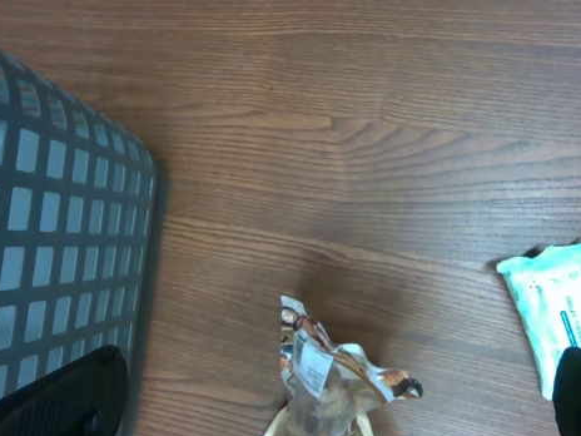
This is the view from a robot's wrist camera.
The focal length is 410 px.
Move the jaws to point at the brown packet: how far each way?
right by 1.9cm and down by 16.4cm

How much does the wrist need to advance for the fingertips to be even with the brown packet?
14.5cm

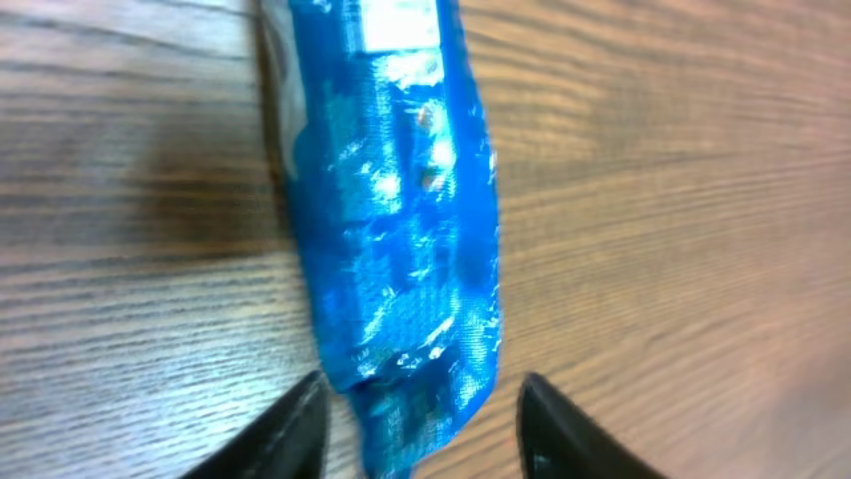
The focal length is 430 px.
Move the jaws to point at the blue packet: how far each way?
left by 0.8cm and up by 4.7cm

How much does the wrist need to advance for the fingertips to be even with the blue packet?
2.7cm

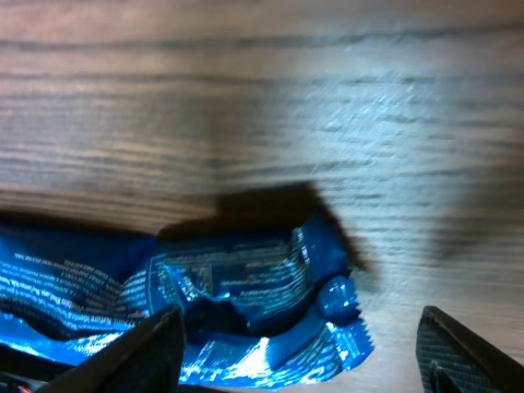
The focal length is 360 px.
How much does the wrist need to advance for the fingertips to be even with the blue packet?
2.1cm

